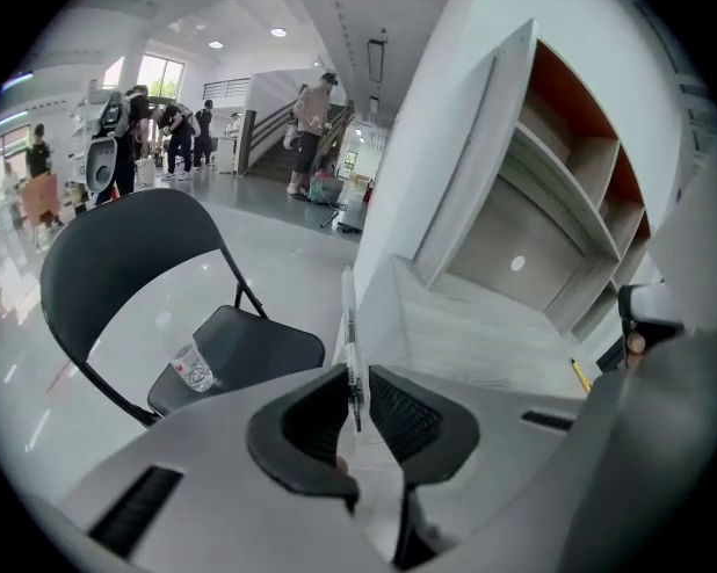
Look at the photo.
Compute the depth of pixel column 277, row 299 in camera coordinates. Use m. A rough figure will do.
1.21 metres
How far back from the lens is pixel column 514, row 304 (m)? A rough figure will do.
0.44 metres
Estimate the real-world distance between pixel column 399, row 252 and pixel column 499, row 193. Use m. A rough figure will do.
0.29 metres
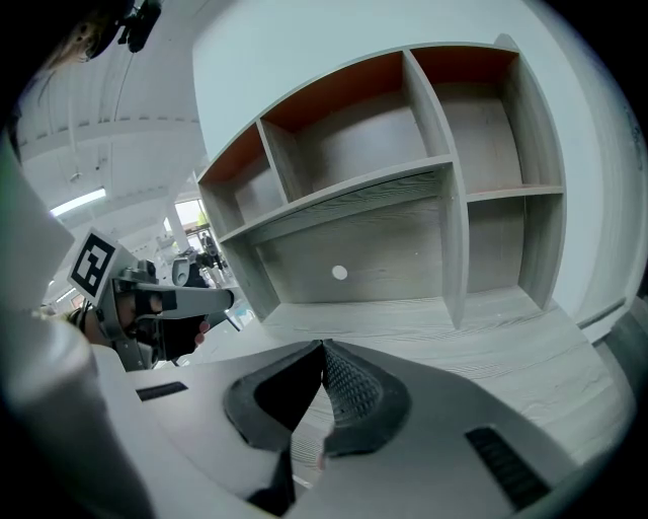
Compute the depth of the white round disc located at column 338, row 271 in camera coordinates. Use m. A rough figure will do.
0.48 metres
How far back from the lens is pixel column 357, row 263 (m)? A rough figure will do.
0.45 metres
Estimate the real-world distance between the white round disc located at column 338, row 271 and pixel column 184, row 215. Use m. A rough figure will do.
4.42 metres
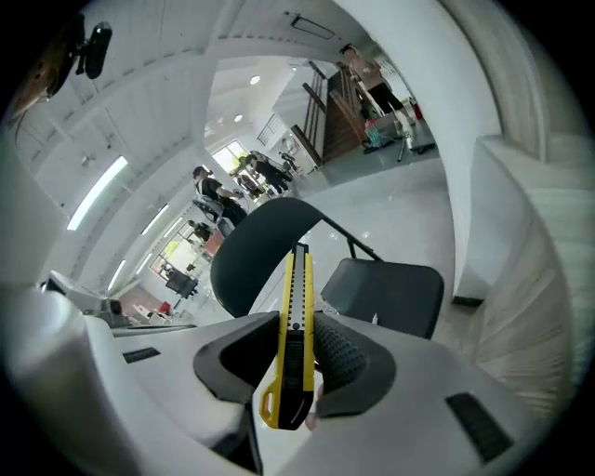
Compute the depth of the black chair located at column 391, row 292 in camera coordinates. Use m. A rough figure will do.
0.36 metres
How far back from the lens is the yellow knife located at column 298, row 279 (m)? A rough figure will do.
0.12 metres
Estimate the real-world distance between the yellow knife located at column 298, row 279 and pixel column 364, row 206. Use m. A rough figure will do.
1.70 metres
